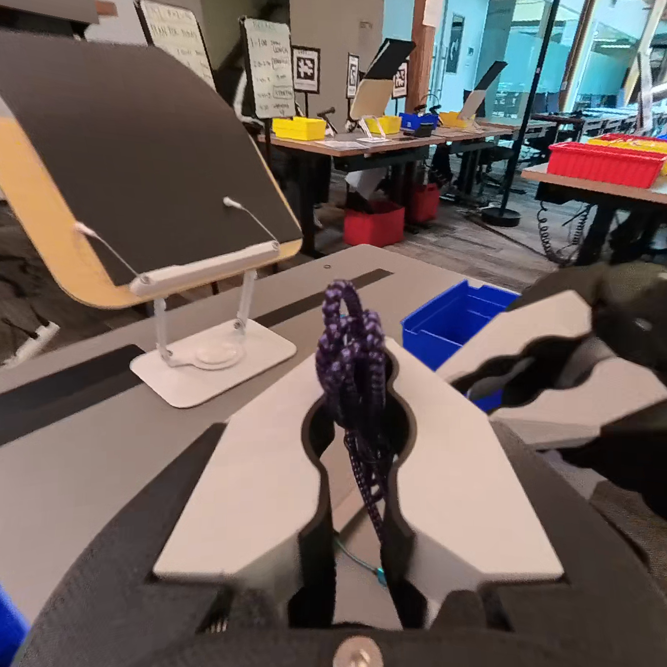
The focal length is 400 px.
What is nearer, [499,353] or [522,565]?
[522,565]

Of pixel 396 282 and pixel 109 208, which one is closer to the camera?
pixel 109 208

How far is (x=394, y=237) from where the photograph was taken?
331.6cm

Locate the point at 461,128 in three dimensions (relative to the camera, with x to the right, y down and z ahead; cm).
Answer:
(117.2, -179.8, 379.0)

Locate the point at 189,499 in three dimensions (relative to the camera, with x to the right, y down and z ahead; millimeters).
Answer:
(-27, 32, 74)

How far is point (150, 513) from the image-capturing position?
0.071 m

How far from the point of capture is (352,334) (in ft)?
0.299

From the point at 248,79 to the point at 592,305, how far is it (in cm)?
198.7

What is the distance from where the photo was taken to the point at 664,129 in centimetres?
341.8

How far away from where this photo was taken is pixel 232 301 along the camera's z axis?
0.854 metres

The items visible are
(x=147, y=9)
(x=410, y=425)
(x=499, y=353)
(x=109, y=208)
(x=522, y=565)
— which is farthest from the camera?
(x=147, y=9)

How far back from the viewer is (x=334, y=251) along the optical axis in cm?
320.8

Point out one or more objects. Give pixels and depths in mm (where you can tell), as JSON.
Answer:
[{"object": "thin teal cable", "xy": [367, 566]}, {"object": "white stand", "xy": [207, 269], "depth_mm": 544}]

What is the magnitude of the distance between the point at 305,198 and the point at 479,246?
1501 mm

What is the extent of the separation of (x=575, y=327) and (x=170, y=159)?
58.1 cm

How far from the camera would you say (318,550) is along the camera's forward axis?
0.067 m

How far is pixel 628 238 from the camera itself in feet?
8.066

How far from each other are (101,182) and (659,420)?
0.601 metres
